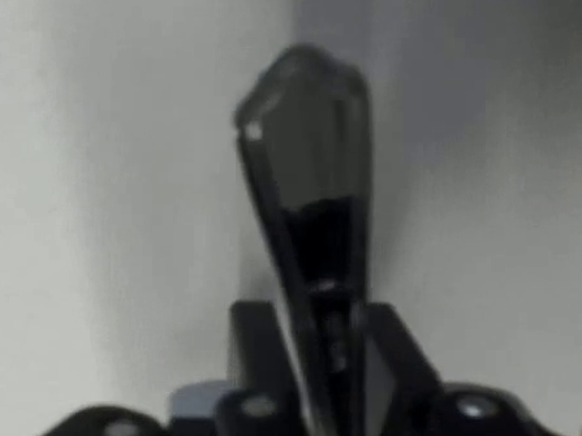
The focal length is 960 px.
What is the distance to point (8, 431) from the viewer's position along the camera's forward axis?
17.2 centimetres

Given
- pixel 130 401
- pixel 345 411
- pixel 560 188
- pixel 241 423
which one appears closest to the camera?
pixel 241 423

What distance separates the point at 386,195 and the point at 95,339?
0.208 ft

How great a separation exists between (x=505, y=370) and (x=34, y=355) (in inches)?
4.03

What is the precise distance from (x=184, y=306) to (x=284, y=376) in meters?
0.046

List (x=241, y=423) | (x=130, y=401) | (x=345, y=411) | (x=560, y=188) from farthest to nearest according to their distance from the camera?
(x=560, y=188)
(x=130, y=401)
(x=345, y=411)
(x=241, y=423)

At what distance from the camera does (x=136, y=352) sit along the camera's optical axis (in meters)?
0.179

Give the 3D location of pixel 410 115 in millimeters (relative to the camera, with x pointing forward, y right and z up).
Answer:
(191, 22, 20)

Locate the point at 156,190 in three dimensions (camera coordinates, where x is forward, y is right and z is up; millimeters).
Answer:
(174, -25, 5)

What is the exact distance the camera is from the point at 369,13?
0.183 m

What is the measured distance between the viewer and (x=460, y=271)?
204mm

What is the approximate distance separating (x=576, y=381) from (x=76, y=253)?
0.118 m

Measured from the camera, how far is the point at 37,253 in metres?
0.167

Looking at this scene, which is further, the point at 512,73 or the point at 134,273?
the point at 512,73

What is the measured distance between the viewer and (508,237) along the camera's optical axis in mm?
206

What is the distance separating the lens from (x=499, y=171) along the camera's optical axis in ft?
0.662

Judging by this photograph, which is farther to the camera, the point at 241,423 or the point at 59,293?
the point at 59,293

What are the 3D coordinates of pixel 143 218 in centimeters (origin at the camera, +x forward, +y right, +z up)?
(17.4, -2.7, 0.0)

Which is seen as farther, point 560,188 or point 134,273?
point 560,188

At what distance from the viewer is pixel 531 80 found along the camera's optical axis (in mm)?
199

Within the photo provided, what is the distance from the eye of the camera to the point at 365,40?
183 millimetres

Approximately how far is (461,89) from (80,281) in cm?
8.3
